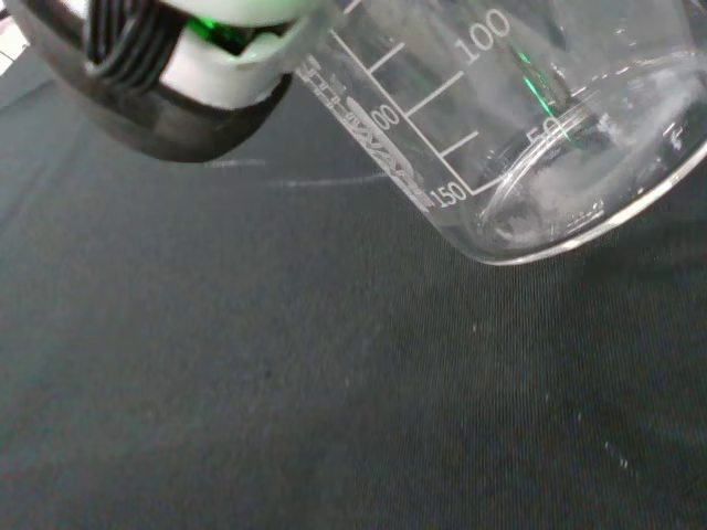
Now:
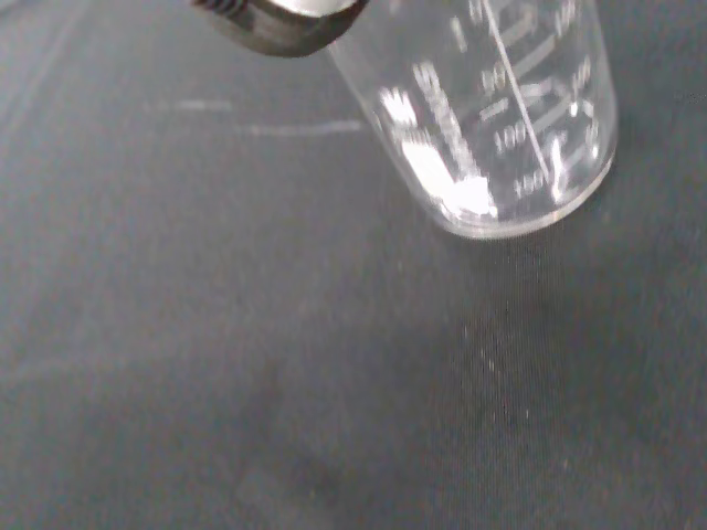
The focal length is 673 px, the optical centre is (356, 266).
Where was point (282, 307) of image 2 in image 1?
[321, 382]
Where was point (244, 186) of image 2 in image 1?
[277, 242]
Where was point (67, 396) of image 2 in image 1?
[52, 497]
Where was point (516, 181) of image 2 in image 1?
moved
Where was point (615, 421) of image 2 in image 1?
out of view
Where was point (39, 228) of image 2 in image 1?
[45, 299]
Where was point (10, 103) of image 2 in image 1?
[33, 176]
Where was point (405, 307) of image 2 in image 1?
[486, 379]
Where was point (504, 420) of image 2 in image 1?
out of view
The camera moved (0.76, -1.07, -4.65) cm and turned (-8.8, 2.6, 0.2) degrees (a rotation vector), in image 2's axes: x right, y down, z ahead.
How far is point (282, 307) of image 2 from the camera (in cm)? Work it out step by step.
In image 1: (321, 382)
Lens distortion: small
With the camera's turn undone = (321, 382) rotated by (8.8, -2.6, -0.2) degrees = (291, 278)
Disparity in y = 278 − 307 = -29 px
Pixels from centre = 278 − 266 = 12 px
Depth = (focal length × move down − pixels from centre × move ahead) ÷ disparity = (673 × (-1.07) − 12 × (-4.65)) ÷ (-29) = (-720.11 − (-55.8)) ÷ (-29) = -664.31 ÷ (-29) = 22.9 cm
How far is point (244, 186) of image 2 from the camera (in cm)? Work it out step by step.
In image 1: (277, 242)
Lens distortion: small
With the camera's turn undone = (277, 242) rotated by (8.8, -2.6, -0.2) degrees = (244, 137)
Disparity in y = 137 − 186 = -49 px
Pixels from centre = 137 − 266 = -129 px
Depth = (focal length × move down − pixels from centre × move ahead) ÷ disparity = (673 × (-1.07) − (-129) × (-4.65)) ÷ (-49) = (-720.11 − 599.85) ÷ (-49) = -1319.96 ÷ (-49) = 26.9 cm
